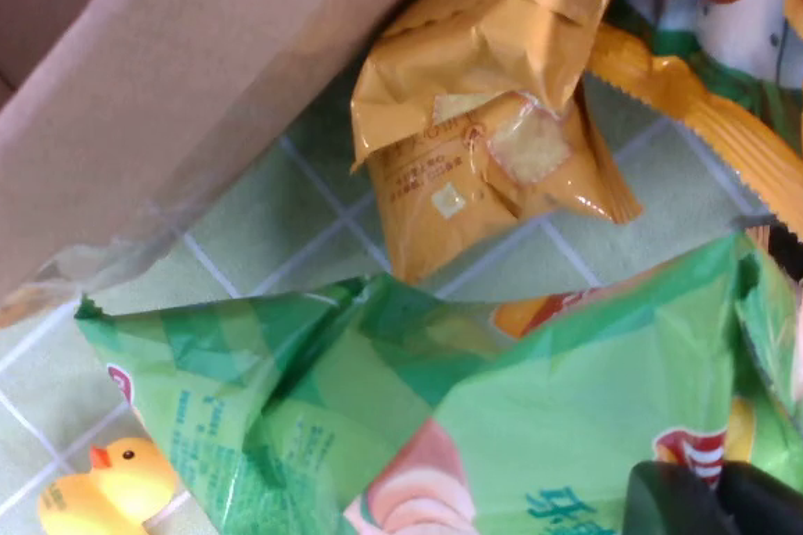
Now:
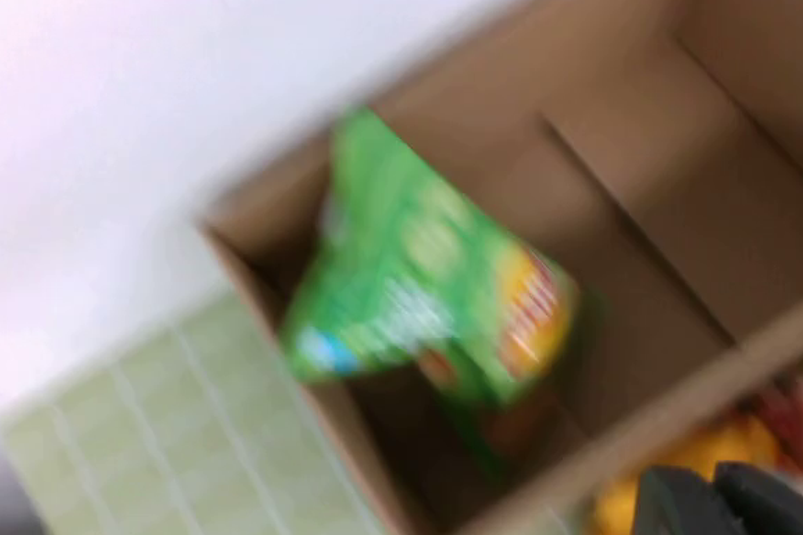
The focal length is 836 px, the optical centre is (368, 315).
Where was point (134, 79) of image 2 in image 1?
out of view
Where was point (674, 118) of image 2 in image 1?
out of view
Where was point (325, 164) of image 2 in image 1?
out of view
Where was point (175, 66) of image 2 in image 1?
out of view
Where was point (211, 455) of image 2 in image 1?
out of view
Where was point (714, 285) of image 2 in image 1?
out of view
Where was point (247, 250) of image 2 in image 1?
out of view
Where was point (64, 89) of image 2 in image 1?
out of view
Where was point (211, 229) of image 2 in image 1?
out of view
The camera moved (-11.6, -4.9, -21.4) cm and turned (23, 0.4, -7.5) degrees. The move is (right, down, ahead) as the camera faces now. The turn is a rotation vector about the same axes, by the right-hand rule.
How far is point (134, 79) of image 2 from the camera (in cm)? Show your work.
In image 1: out of view, so can't triangulate
Depth by eye: about 39.5 cm
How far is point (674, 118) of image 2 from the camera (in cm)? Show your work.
In image 1: out of view, so can't triangulate
Depth by eye: about 51.0 cm
